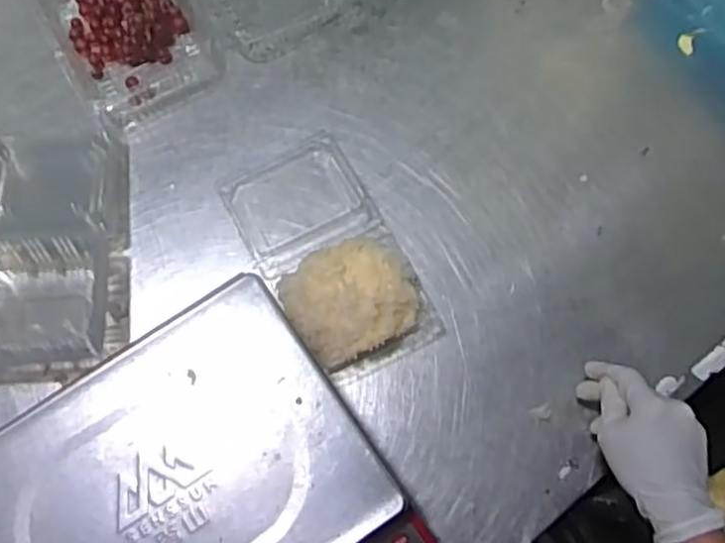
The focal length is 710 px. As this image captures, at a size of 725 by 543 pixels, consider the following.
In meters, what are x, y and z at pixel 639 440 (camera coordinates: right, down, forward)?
(0.203, 0.124, 0.537)

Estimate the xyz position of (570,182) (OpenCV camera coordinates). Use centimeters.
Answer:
(20.3, -8.7, 70.6)

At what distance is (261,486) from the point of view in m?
0.530

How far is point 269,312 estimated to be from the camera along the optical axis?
0.566 meters

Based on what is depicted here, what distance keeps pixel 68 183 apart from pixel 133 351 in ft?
0.685

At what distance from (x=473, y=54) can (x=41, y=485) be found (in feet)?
1.854

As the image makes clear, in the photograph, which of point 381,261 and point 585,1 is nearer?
point 381,261

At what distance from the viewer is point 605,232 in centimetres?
69.4

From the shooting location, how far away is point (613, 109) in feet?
2.395

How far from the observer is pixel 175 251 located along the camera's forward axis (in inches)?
27.05

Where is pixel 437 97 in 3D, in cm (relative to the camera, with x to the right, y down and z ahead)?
(7.7, -17.8, 73.1)

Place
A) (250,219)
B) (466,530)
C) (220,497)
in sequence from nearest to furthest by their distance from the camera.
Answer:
(220,497)
(466,530)
(250,219)

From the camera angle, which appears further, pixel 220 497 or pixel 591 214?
pixel 591 214

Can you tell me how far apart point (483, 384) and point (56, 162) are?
1.498 ft

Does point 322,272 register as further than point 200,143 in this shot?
No

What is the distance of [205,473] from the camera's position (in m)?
0.532

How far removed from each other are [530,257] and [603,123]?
0.163 metres

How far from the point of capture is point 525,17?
2.463 feet

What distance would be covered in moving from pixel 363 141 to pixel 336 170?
0.042 m

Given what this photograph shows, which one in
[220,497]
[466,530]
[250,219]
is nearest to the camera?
[220,497]

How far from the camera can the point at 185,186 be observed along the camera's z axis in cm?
70.6

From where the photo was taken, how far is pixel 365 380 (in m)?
0.655
